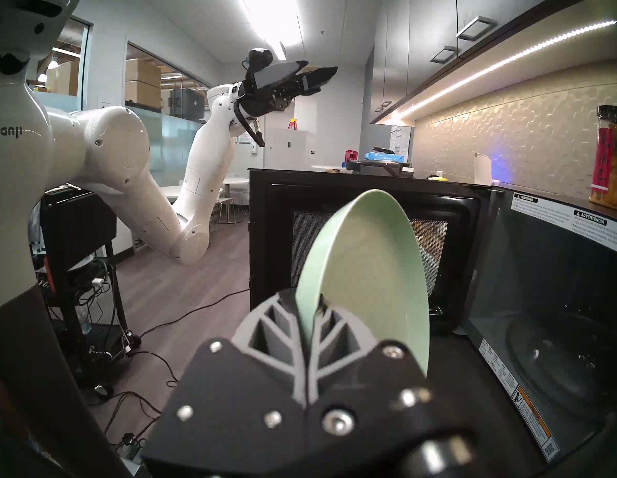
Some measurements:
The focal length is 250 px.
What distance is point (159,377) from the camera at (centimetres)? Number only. 128
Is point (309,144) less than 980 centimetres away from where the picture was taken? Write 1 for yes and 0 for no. 1
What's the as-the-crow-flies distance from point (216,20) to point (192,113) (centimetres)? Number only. 152
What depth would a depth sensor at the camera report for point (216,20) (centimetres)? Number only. 294
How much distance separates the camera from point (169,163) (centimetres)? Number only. 350
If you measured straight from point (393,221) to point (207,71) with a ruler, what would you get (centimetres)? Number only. 522
